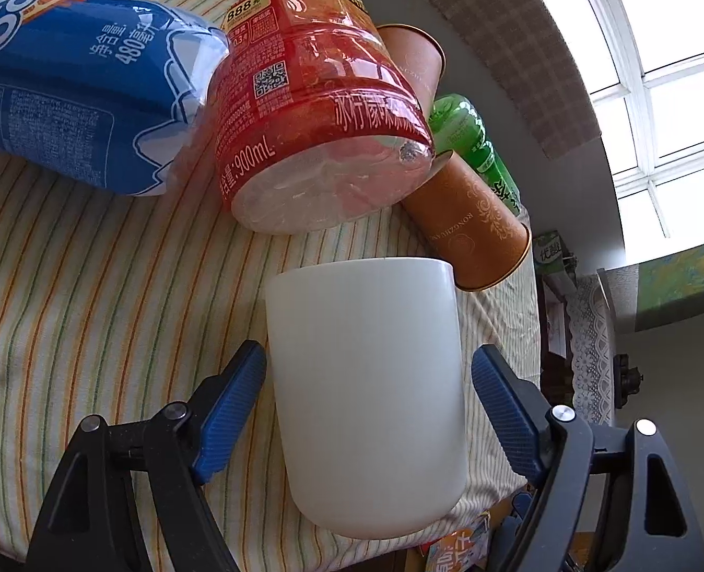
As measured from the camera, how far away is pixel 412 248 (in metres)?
0.216

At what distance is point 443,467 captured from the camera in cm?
8.9

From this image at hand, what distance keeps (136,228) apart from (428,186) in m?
0.156

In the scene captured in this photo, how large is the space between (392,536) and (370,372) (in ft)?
0.199

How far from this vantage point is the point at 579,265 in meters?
0.855

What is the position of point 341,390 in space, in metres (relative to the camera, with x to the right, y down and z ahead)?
(-0.003, 0.029, 0.087)

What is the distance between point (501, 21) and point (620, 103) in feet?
4.354

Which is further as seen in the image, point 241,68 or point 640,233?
point 640,233

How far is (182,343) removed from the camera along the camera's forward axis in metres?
0.106

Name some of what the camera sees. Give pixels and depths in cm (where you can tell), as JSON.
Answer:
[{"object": "red bottle", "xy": [313, 131], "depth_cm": 7.8}, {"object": "white cup", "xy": [365, 392], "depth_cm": 8.6}, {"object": "blue bottle", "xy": [67, 105]}]

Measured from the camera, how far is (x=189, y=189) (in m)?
0.118

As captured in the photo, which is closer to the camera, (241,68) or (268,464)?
(241,68)

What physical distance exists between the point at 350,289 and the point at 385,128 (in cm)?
4.6

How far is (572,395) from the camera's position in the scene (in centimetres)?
85.0

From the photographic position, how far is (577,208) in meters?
0.598

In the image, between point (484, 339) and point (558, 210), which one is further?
point (558, 210)

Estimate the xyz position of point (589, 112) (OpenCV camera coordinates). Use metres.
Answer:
(0.384, -0.273, 0.356)

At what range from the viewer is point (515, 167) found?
51.4 cm
